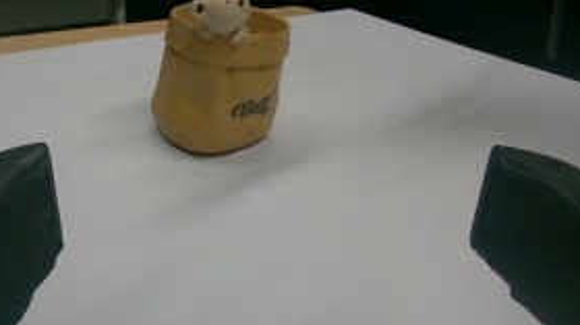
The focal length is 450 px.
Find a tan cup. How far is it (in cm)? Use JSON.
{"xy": [216, 92], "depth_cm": 26.4}
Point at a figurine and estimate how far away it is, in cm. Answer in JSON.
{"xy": [220, 9], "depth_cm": 23.2}
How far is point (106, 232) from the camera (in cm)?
22.1
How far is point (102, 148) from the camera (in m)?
0.284
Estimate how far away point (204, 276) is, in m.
0.205
